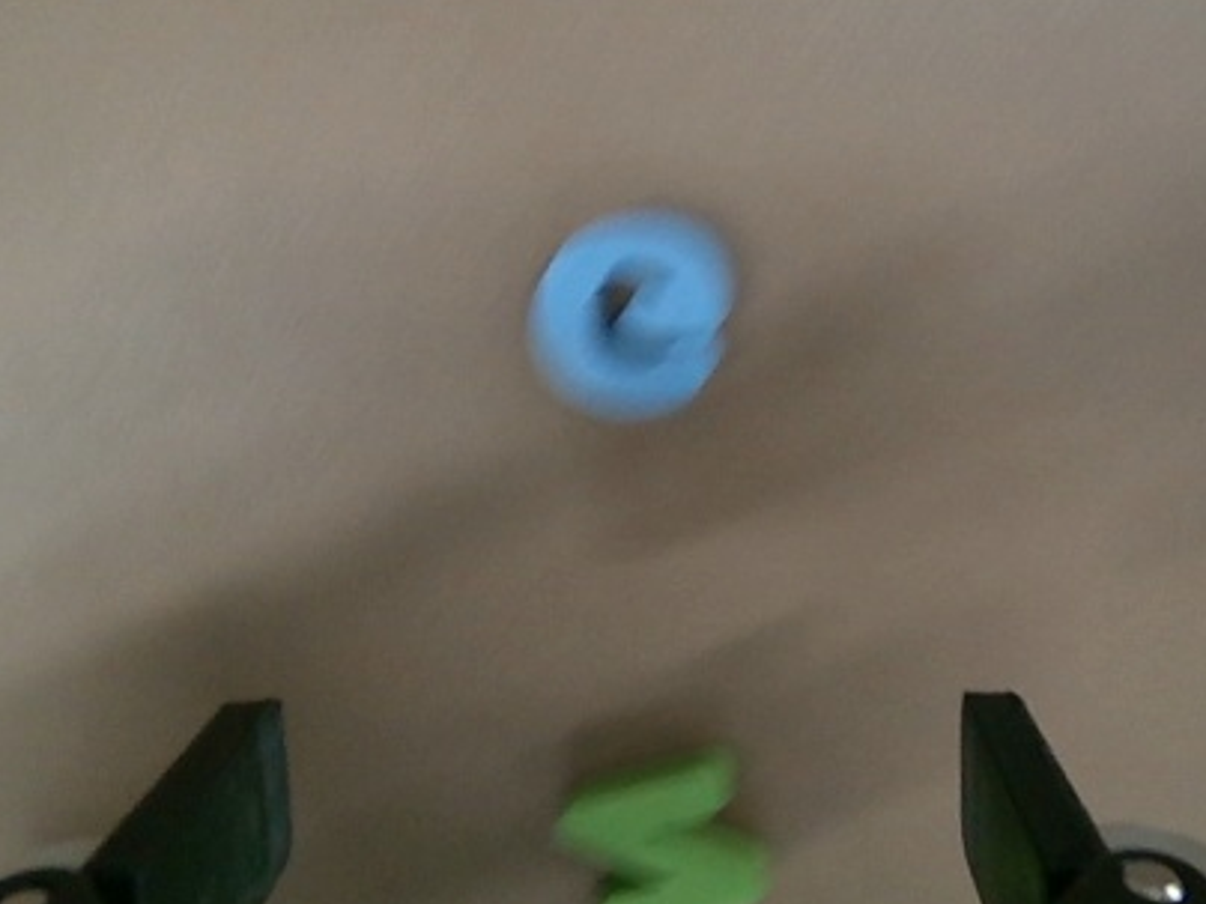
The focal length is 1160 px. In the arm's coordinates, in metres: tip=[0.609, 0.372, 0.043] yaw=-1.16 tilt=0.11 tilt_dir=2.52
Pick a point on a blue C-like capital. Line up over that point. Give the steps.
Blue C-like capital: at (628, 314)
Going straight down, the gripper lands at: (659, 595)
Gap right in the image: about -0.004 m
Gap up in the image: about 0.051 m
Image right, in the arm's axes = (cos(yaw), sin(yaw)) = (cos(-1.16), sin(-1.16)) = (0.399, -0.917)
Image up, in the arm's axes = (-sin(yaw), cos(yaw)) = (0.917, 0.399)
Move = gap right * image right + gap up * image up = -0.004 * (0.399, -0.917) + 0.051 * (0.917, 0.399) = (0.045, 0.024) m
Goal = tip + move = (0.609, 0.372) + (0.045, 0.024) = (0.654, 0.396) m
Length of the move = sqrt(0.045^2 + 0.024^2) = 0.051 m
Lined up before moving (within 0.02 m)? 0.051 >= 0.02, so no
